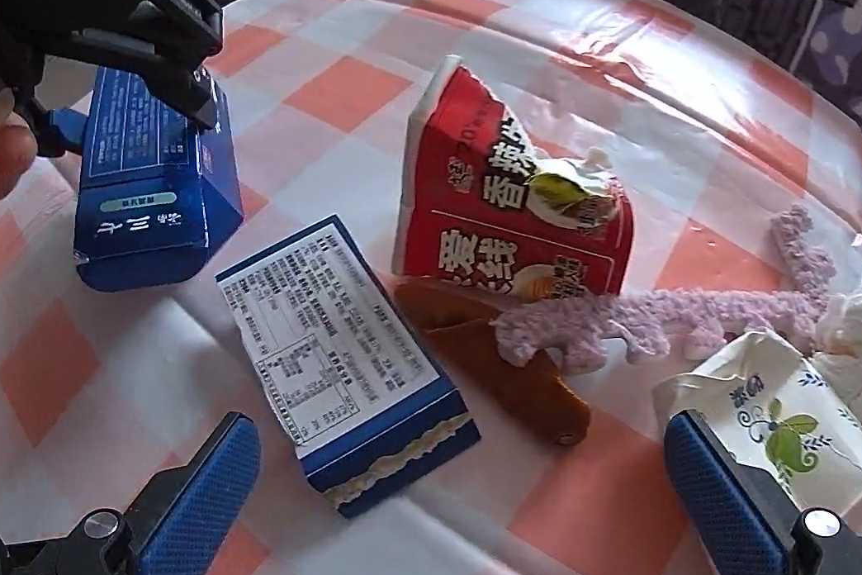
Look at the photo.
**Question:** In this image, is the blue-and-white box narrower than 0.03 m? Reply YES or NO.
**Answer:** NO

